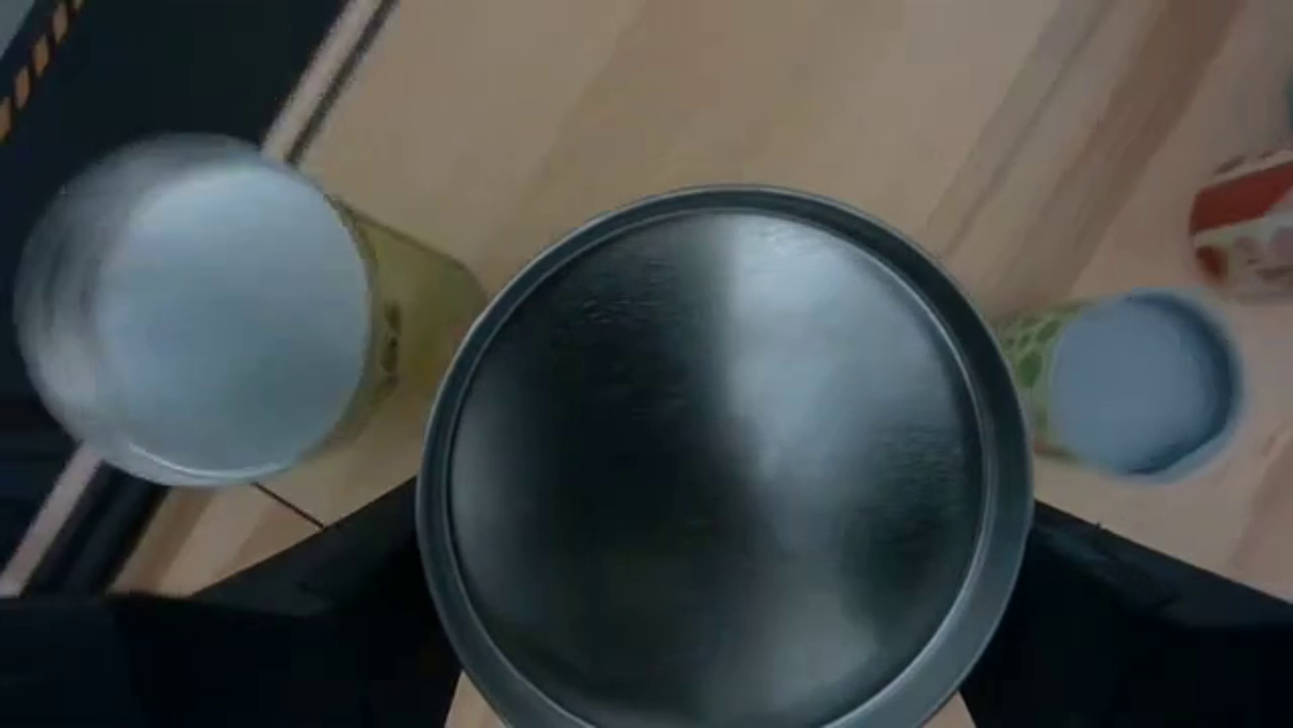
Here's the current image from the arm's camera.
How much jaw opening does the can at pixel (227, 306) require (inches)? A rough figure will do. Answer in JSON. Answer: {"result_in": 3}
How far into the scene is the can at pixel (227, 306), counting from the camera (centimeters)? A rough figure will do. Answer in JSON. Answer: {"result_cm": 12}
